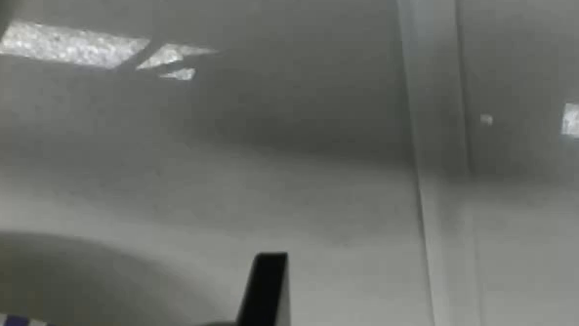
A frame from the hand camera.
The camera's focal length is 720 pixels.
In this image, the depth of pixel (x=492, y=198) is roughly 193 millimeters.
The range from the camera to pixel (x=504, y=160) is 189 millimeters.
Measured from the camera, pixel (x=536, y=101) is 183 millimeters away.
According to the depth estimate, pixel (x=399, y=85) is 182 millimeters from the camera.
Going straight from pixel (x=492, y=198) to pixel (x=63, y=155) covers 114 millimeters.
